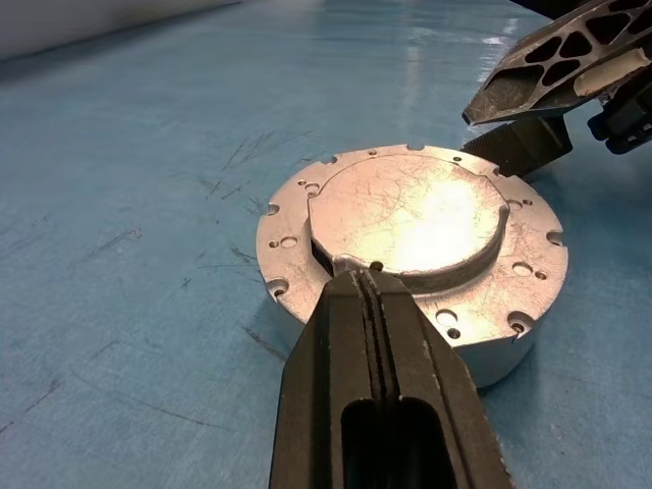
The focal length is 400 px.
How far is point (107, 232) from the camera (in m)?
0.187
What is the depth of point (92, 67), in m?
0.416
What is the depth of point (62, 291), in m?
0.158
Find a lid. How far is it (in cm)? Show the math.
Pixel: (408, 212)
Opposite edges: (272, 197), (555, 299)
Size in the image = sqrt((555 - 272)^2 + (299 - 197)^2) = 301 px
Real size: about 9.2 cm
Distance = focal length * real size / size in the image = 400 * 9.2 / 301 = 12.2 cm
